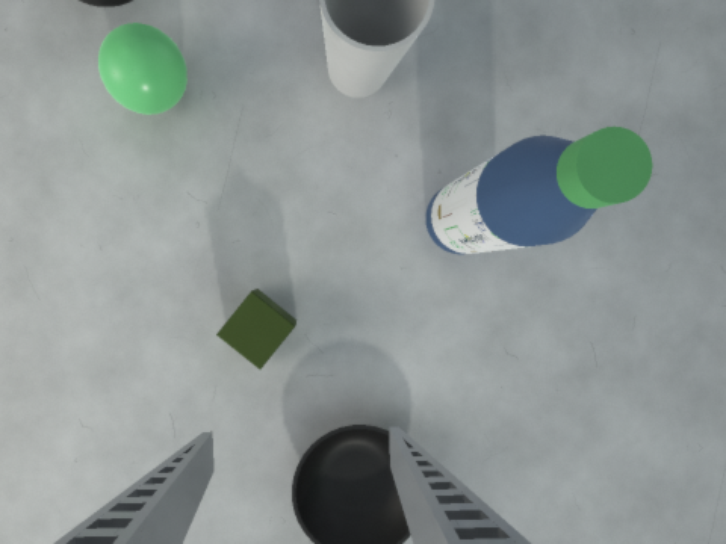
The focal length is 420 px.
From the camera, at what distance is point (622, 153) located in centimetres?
17.6

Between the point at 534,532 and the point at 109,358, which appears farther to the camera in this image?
the point at 534,532

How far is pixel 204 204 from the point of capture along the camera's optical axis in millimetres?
305

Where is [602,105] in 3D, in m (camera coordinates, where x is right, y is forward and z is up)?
(0.183, 0.350, 0.130)

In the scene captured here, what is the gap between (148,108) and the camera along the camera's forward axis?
26.9 centimetres

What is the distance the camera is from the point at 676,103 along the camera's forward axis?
1.175ft

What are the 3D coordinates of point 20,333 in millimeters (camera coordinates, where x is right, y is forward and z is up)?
(-258, 285, -46)

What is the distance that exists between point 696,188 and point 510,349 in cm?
19.3

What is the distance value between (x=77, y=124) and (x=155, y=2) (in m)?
0.110

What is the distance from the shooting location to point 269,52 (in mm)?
313

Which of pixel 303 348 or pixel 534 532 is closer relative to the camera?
pixel 303 348

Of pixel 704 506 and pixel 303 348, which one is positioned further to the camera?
pixel 704 506

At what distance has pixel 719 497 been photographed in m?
0.362

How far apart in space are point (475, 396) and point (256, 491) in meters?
0.183

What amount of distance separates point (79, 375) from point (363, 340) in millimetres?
217

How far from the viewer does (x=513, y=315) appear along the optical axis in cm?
33.9

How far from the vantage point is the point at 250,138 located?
1.019 ft

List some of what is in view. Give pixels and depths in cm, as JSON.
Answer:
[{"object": "block", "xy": [257, 328], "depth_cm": 27.4}, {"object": "bowl", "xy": [350, 490], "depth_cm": 31.6}, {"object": "cup", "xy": [369, 27], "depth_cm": 30.6}, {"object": "ball", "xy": [142, 68], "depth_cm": 24.9}, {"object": "bottle", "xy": [539, 191], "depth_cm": 19.7}]
